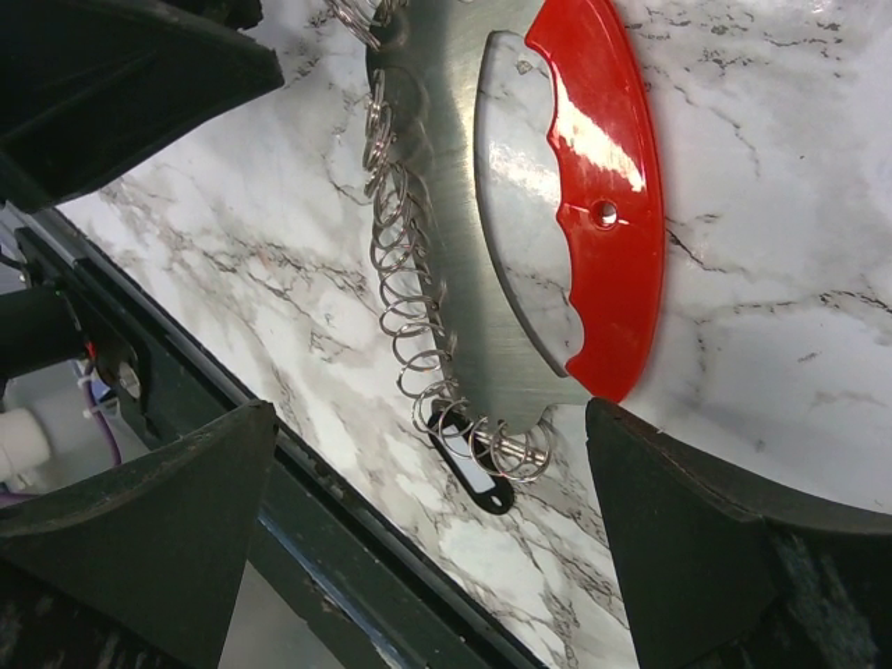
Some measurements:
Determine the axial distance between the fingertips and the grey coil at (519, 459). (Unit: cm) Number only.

1.7

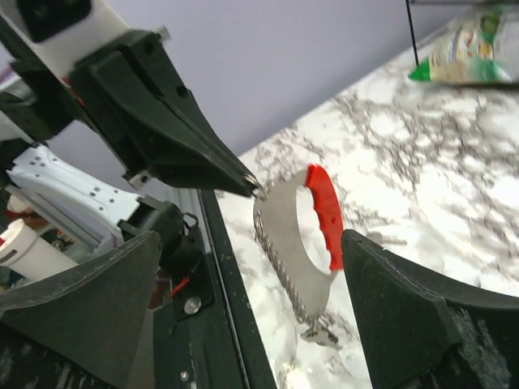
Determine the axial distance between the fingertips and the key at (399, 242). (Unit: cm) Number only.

13.4

